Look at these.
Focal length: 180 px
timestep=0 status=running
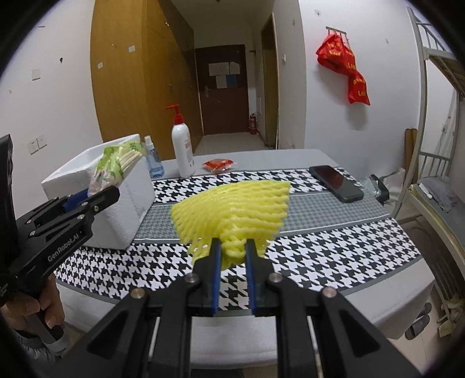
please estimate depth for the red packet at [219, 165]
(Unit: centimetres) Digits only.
47.6
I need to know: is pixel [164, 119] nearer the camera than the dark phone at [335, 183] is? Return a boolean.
false
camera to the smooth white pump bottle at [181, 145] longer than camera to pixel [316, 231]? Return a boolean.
true
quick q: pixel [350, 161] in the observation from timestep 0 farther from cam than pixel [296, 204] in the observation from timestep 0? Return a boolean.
true
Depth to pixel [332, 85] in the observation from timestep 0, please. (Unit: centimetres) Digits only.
103.4
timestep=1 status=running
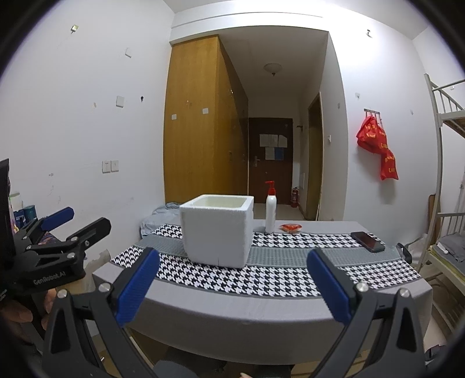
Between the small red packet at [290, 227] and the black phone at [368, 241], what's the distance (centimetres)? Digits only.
32.0
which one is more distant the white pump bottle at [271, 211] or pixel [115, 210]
pixel [115, 210]
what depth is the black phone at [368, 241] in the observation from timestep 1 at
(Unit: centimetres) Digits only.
50.2
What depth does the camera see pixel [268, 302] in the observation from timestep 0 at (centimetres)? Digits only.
6.4
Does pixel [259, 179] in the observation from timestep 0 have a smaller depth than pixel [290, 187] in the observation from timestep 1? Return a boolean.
true
